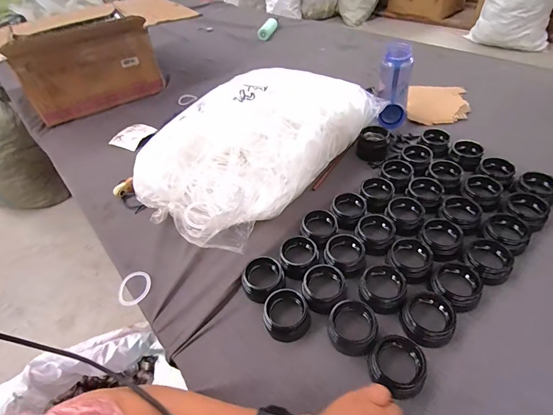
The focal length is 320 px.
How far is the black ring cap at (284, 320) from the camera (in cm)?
46.1
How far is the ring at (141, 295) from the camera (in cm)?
54.3
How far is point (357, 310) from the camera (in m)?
0.41
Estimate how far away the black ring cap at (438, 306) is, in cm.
43.2
